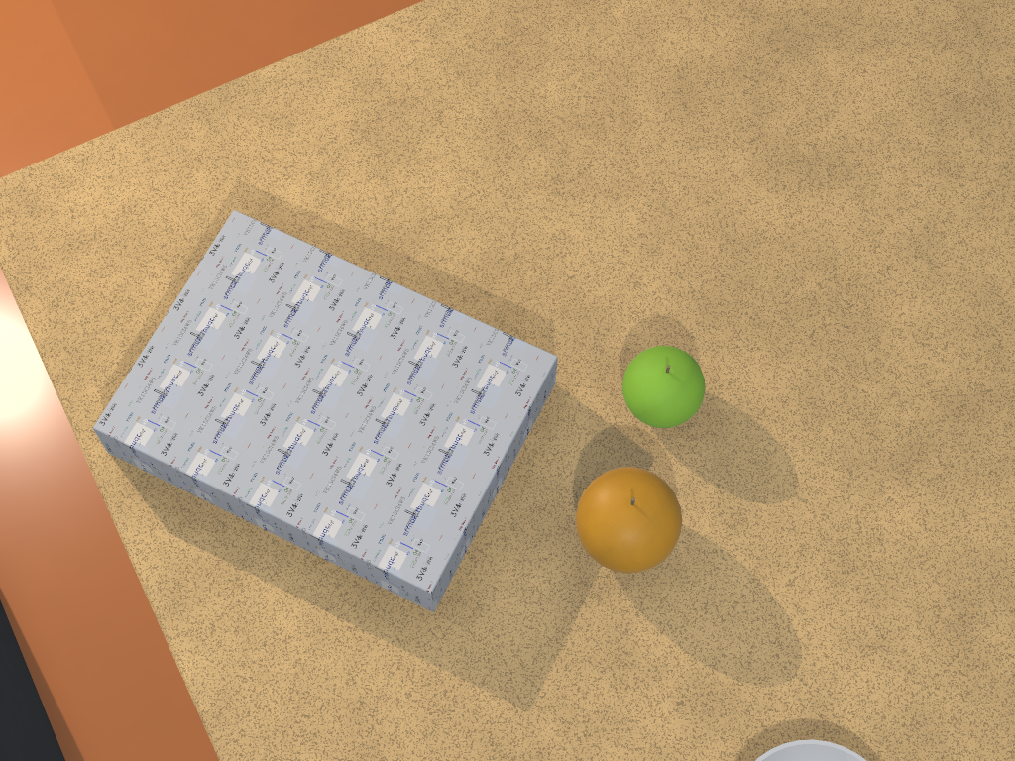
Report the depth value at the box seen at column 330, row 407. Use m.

1.22

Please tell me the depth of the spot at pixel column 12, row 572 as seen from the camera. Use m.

1.90

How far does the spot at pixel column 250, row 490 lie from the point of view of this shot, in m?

1.20

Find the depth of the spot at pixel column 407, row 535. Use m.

1.18

